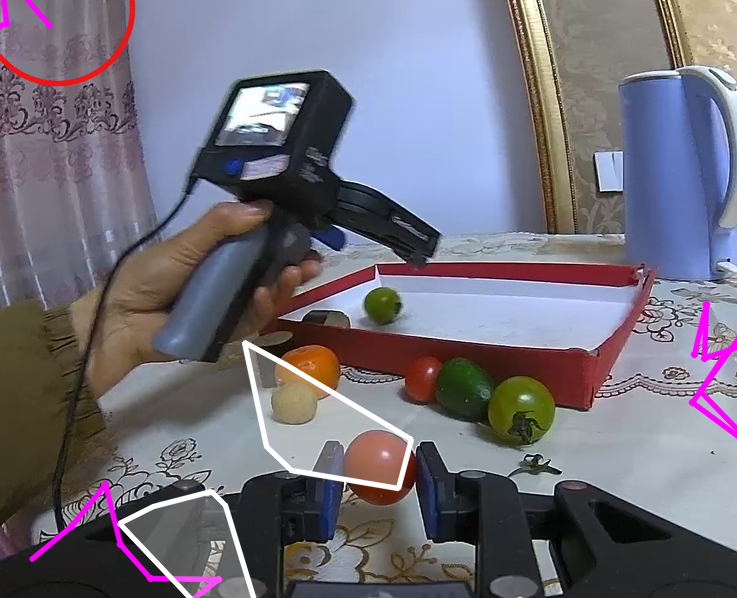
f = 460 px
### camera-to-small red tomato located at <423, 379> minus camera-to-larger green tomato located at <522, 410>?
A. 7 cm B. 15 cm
A

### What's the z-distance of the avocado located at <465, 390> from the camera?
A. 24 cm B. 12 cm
A

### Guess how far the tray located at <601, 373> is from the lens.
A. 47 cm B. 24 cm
B

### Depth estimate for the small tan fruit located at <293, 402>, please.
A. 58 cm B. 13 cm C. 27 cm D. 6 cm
C

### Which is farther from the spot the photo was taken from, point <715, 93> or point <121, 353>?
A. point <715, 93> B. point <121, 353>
A

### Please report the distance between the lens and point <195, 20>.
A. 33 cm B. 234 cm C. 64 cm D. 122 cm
D

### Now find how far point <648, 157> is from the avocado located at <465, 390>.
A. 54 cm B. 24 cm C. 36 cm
C

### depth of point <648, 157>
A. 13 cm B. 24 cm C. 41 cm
C

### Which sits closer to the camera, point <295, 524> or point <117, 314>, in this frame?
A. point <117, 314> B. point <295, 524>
B

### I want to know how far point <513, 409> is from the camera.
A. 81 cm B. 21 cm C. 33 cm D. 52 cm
B

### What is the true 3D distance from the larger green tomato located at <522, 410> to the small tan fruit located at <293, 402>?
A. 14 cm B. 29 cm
A

